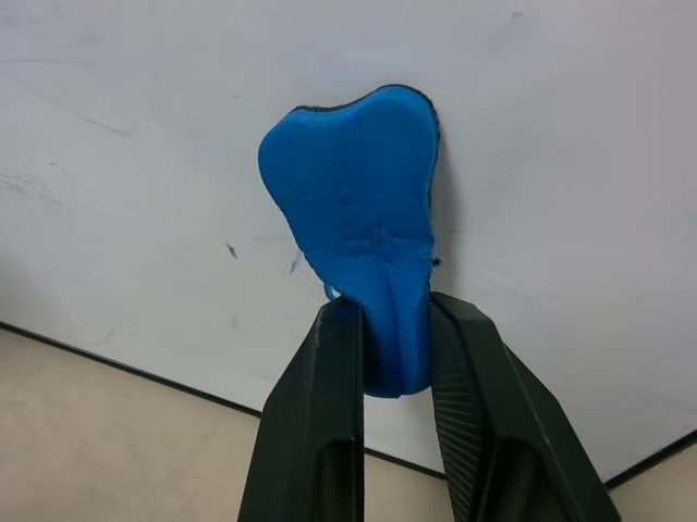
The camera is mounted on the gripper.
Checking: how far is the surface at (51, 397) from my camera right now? About 0.176 m.
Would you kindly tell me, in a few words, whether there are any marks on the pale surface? Yes, a few marks.
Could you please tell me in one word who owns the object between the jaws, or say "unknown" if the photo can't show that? Unknown
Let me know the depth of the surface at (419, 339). About 0.092 m.
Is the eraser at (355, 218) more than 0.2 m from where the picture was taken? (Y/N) N.
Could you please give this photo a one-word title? Grasp
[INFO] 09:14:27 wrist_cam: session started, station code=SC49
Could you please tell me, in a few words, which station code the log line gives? Station code SC49
